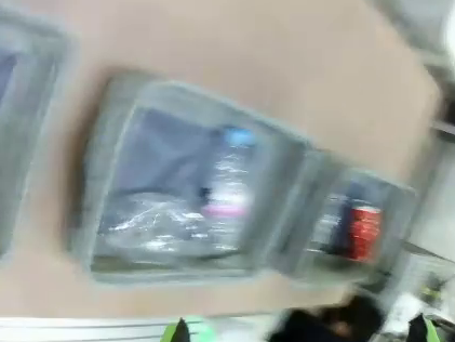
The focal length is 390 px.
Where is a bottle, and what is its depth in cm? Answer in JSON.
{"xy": [230, 197], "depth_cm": 50.1}
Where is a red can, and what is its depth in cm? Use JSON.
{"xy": [364, 232], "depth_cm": 80.3}
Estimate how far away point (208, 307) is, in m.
0.63
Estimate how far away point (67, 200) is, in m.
0.40
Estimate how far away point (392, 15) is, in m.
2.07
